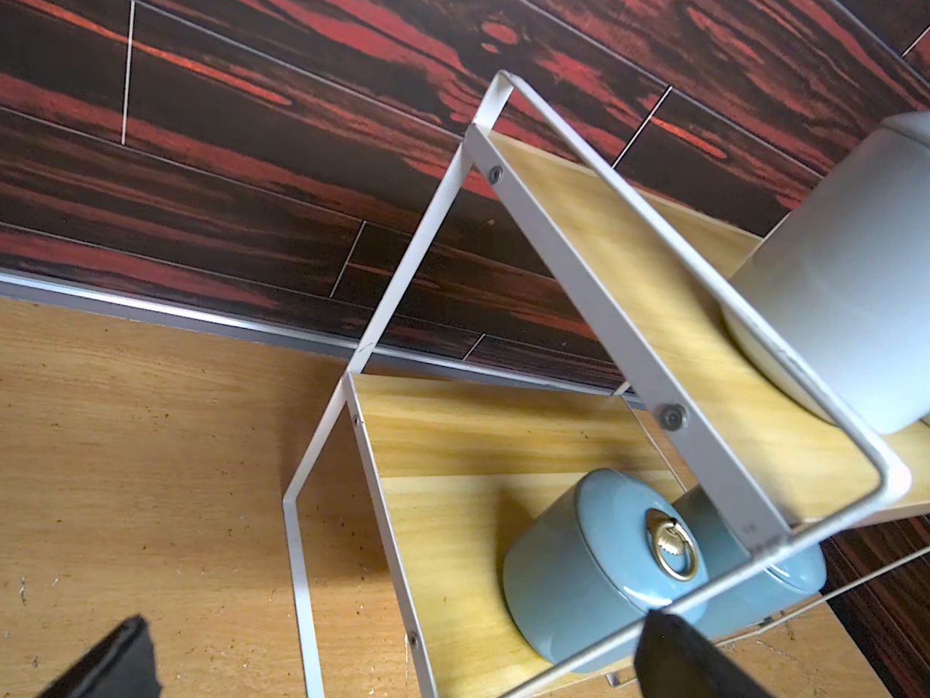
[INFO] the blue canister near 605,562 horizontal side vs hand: right
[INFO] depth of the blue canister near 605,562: 0.227 m
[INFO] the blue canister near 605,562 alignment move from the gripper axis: right by 0.096 m, down by 0.092 m
